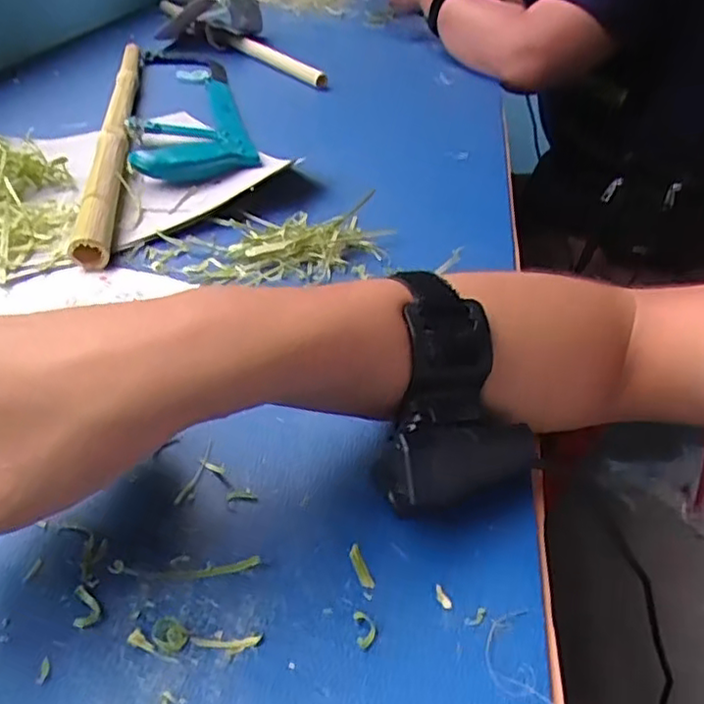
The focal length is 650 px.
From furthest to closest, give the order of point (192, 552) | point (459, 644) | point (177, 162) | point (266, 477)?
point (177, 162)
point (266, 477)
point (192, 552)
point (459, 644)

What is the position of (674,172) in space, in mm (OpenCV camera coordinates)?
(477, -267, 969)

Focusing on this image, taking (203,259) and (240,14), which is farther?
(240,14)

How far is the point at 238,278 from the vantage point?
439 mm

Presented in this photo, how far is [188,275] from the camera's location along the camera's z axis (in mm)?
436

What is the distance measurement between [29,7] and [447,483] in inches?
40.38

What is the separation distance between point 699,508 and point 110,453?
1335mm

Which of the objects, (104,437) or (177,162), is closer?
(104,437)

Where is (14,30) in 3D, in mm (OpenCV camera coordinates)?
(-511, -486, 988)

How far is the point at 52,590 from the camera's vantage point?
0.831 feet

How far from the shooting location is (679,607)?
122.0cm

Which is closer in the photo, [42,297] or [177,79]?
[42,297]

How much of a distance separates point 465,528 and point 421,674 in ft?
0.22

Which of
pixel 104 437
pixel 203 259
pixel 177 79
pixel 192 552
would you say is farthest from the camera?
pixel 177 79

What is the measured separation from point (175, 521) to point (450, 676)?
0.13 metres

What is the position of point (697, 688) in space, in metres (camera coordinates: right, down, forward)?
(0.582, 0.567, 1.100)

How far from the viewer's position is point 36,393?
208 millimetres

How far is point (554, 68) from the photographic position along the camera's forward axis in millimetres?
864

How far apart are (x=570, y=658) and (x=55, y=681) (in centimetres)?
97.1

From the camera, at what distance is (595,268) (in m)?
1.03

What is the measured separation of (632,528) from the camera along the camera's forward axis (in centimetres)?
133.9

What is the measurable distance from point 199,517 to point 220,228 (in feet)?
0.85

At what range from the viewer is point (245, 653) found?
0.780 ft
